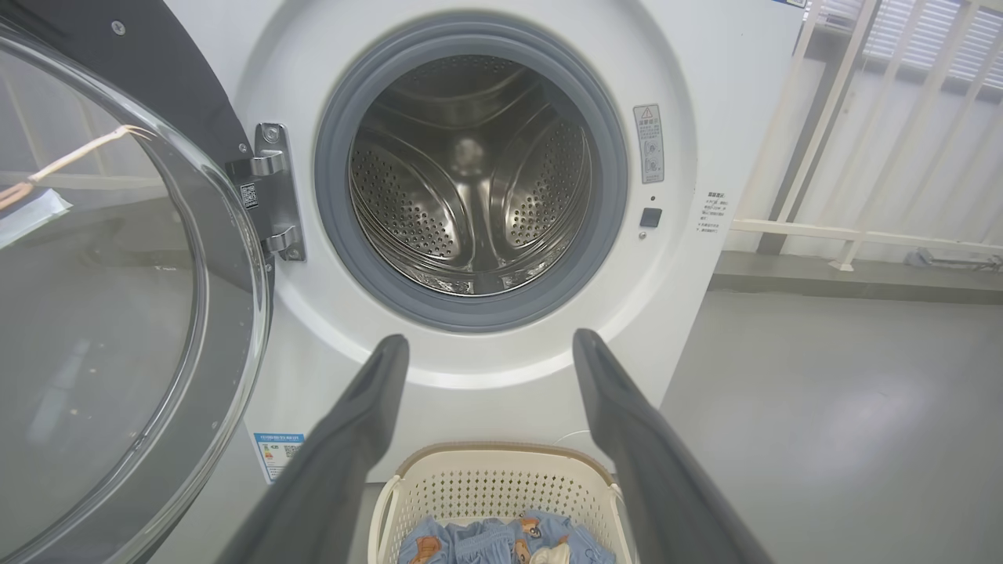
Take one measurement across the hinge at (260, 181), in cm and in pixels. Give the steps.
Physical size ≈ 10.9 cm
Opposite edges: (254, 139), (272, 252)
Size in the image = √((272 - 254)² + (252 - 139)²) = 114 px
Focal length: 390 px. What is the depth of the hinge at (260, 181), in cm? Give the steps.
Depth = focal length · physical size / size in the image = 390 · 10.9 / 114 = 37.3 cm
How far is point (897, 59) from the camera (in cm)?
119.2
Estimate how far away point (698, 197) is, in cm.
42.7
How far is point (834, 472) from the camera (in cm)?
73.4
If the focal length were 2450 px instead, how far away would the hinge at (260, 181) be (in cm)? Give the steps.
Depth = focal length · physical size / size in the image = 2450 · 10.9 / 114 = 234.3 cm
